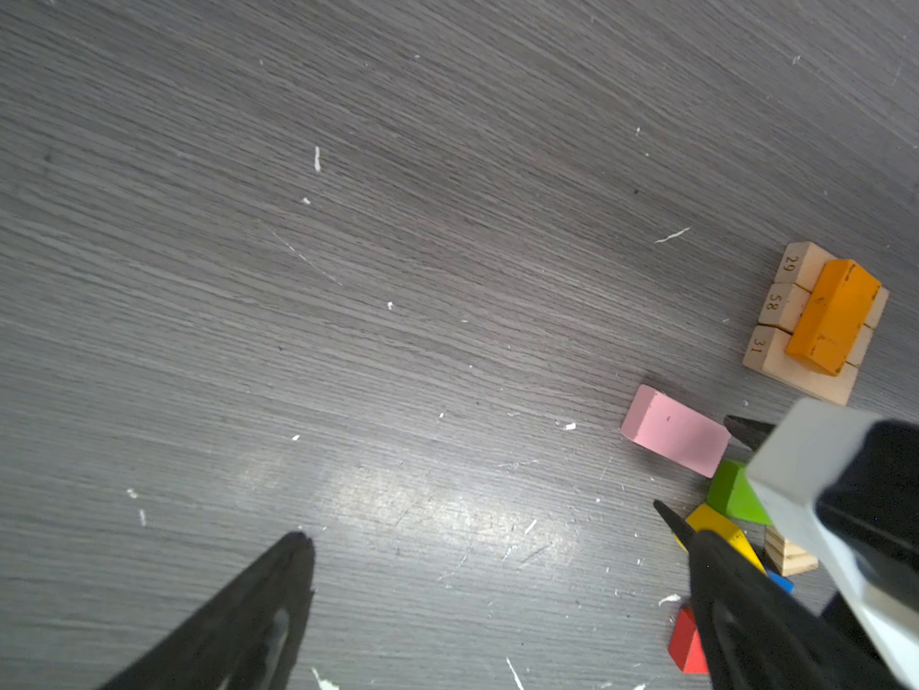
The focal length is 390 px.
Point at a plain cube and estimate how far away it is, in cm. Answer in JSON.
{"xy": [662, 425], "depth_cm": 21.6}
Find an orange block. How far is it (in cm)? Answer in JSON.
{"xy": [844, 294], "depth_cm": 21.9}
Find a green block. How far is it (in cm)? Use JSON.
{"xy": [732, 497], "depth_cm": 23.2}
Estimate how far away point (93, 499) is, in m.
0.166
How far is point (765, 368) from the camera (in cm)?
22.9
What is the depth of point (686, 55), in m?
0.211
